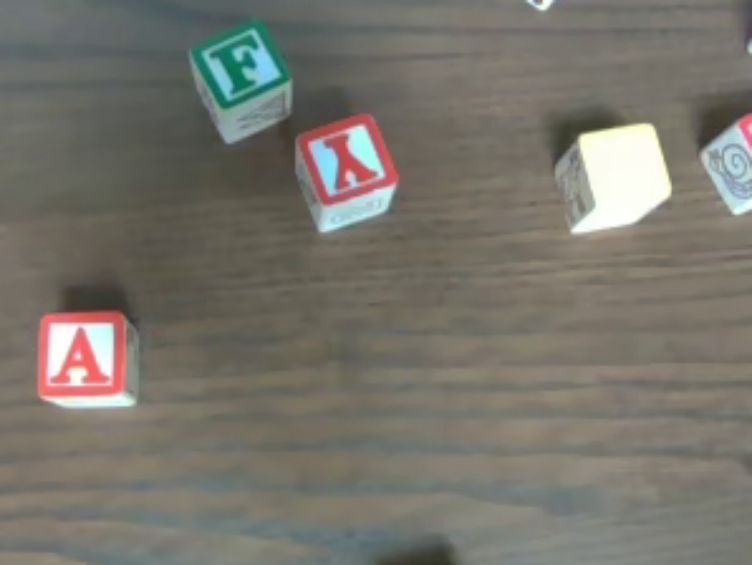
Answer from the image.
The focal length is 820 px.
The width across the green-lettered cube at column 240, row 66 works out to 1.4 in.
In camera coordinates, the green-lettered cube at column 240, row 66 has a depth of 12.3 in.
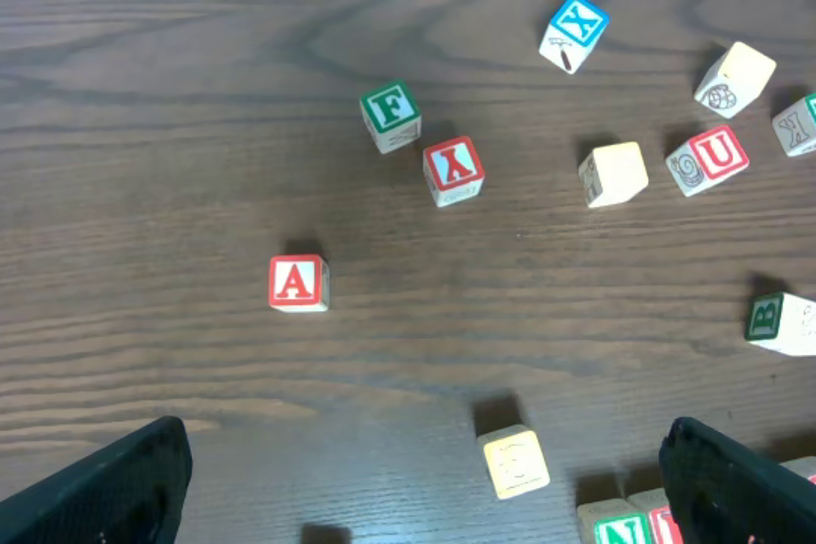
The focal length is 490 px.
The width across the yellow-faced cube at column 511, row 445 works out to 1.2 in.
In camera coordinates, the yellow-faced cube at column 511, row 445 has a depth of 10.7 in.
